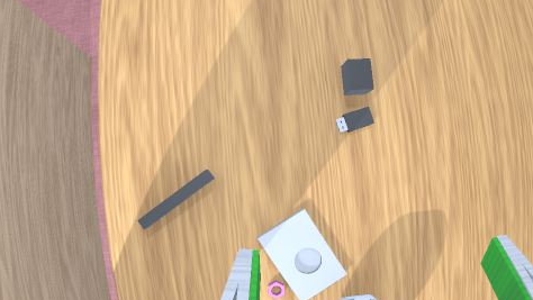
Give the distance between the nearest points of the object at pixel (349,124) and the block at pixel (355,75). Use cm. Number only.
1.4
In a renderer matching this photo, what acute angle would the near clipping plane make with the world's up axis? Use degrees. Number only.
86
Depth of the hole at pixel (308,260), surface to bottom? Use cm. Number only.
0.6
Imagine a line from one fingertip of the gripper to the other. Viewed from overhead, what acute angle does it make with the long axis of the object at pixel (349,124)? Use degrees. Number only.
19
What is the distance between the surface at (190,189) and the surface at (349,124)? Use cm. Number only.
17.3
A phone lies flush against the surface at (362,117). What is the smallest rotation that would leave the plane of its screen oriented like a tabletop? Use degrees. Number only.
0
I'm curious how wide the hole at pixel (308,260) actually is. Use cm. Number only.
2.8
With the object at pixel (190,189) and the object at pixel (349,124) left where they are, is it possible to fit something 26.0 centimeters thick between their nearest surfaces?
no
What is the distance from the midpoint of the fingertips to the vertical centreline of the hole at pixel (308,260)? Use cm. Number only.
6.8
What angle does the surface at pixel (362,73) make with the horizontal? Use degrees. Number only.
0
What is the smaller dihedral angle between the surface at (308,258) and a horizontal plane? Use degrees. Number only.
0
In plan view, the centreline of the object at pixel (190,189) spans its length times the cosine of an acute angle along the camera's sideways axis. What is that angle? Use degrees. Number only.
37
